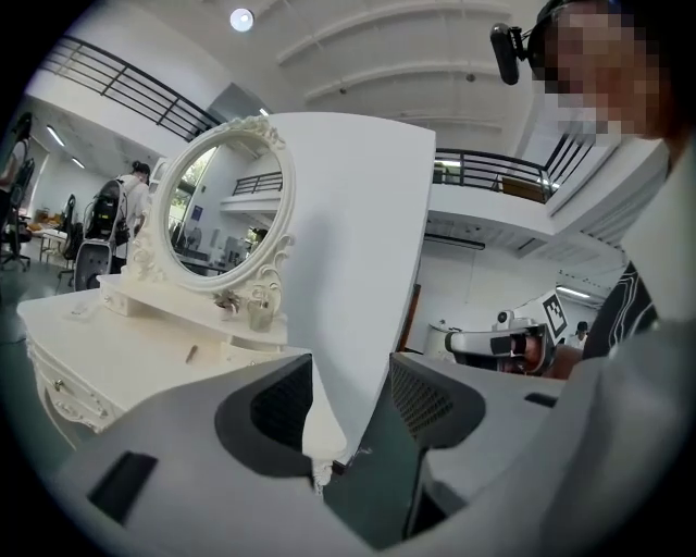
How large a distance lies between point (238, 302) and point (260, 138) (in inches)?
25.04

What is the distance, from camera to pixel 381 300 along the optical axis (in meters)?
0.693

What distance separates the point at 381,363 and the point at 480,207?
2.600m

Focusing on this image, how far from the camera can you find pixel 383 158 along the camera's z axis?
31.85 inches

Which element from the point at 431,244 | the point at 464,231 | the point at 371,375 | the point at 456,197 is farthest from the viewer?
the point at 431,244

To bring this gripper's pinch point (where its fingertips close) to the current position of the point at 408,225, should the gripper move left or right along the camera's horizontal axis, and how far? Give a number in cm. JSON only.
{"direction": "right", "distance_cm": 25.5}

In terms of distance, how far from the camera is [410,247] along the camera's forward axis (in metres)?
0.679

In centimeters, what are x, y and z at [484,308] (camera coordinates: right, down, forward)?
(268.3, 63.9, 270.2)

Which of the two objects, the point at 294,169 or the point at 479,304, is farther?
the point at 479,304

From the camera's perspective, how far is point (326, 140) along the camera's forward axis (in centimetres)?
104.2

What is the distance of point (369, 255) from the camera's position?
74.9 centimetres

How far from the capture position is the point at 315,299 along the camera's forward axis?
827 mm

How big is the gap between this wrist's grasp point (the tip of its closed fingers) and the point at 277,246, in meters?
0.527

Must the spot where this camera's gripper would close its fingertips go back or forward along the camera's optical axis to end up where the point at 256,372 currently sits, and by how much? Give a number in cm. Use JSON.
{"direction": "back", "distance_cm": 3.3}

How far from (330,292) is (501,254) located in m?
3.857

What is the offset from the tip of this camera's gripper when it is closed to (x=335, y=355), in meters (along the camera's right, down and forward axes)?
(-0.075, 0.321, 0.622)

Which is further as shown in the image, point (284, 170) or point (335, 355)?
point (335, 355)

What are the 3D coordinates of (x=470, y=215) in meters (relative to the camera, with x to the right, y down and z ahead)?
(1.748, -0.878, 1.988)

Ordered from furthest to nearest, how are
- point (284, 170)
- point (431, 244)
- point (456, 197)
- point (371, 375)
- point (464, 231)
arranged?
point (431, 244), point (464, 231), point (456, 197), point (371, 375), point (284, 170)

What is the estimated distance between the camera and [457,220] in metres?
2.228

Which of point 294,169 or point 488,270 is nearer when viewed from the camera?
point 294,169

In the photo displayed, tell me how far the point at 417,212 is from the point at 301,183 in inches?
32.49

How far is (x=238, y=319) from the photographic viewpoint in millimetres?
477

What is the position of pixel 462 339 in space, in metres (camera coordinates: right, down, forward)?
(0.133, 0.075, 0.164)

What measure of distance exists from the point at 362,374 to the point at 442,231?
3211mm

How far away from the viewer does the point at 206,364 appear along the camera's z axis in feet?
1.030

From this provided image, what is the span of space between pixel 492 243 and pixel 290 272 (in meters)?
3.861
